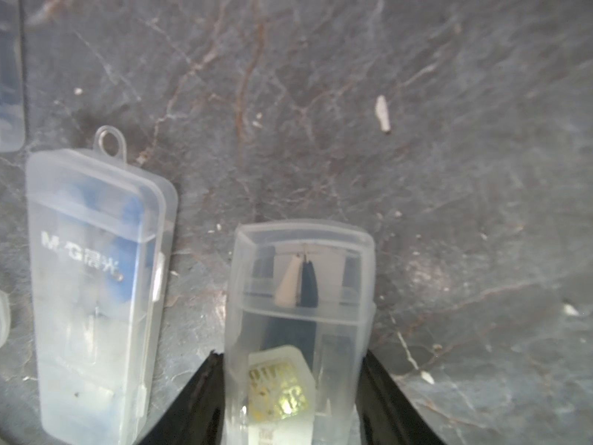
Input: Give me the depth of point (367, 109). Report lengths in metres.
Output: 0.071 m, roughly.
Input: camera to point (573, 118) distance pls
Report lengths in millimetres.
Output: 66 mm.
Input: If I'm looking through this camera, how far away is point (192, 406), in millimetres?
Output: Depth: 67 mm.
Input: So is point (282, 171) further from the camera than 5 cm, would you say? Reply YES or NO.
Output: YES
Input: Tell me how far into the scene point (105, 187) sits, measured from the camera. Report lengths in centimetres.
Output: 7.4 cm or so.
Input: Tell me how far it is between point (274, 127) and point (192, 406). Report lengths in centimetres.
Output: Roughly 7.7 cm in a straight line.
